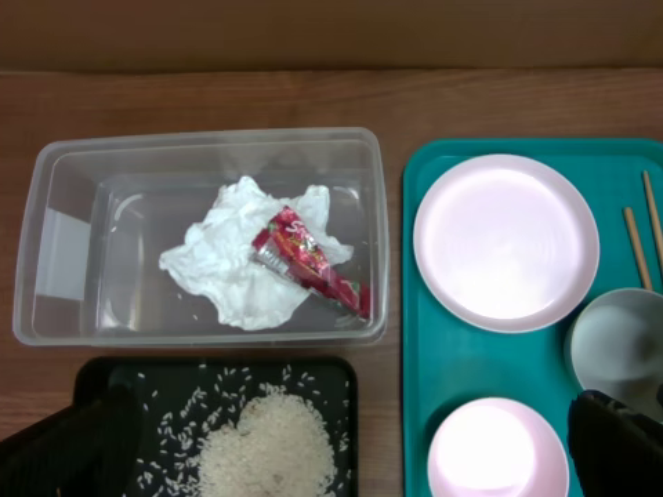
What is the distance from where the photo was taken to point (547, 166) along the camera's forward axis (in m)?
0.480

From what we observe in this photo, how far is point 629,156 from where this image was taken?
0.472 meters

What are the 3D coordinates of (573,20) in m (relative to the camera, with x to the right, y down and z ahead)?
(0.244, -0.231, 0.435)

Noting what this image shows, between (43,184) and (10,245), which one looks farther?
(10,245)

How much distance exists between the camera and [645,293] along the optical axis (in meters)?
0.396

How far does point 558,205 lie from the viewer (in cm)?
46.3

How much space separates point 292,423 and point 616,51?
53.0cm

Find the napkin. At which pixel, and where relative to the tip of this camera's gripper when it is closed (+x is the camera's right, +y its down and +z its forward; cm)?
[232, 256], offset (-10.4, -2.6, 36.9)

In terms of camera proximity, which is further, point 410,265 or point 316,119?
point 316,119

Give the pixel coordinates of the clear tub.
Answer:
[66, 262]

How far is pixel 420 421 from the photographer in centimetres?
43.4

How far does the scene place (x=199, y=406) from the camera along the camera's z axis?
45.9cm

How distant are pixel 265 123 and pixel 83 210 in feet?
0.703

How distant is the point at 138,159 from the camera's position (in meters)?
0.449

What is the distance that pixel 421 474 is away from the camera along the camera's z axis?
42.1 centimetres

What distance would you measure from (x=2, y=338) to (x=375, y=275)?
0.408m

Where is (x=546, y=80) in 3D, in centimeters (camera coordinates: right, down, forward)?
(25.0, -19.5, 50.6)

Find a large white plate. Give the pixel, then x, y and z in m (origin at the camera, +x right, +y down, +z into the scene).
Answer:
[506, 242], at (0.184, -0.007, 0.463)

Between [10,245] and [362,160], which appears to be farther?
[10,245]

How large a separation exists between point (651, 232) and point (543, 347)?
0.171 meters

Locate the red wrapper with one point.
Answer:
(308, 260)
